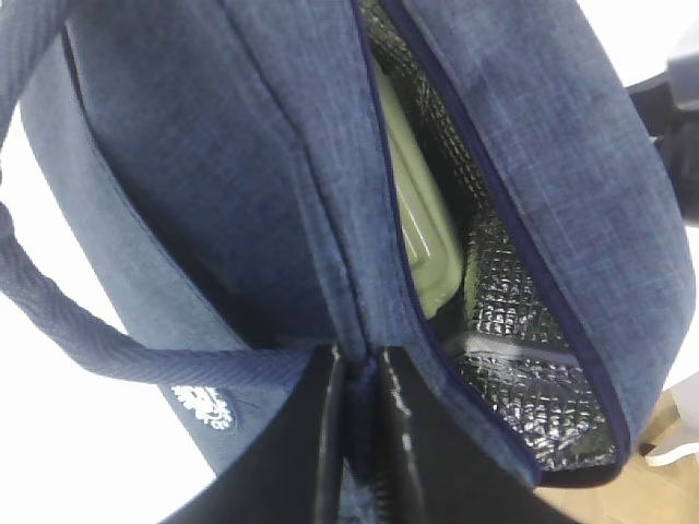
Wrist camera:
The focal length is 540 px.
If you stretched a string from the point at (324, 400) straight to the point at (81, 440), how long would it be? A rough figure will do. -> 212 millimetres
If you stretched a string from the point at (389, 377) straight to the point at (627, 56), how long would it be? A rough figure will do. -> 414 millimetres
If you stretched a string from the point at (413, 448) straight to the point at (81, 498), how long would it be? A rough figure will do. -> 235 millimetres
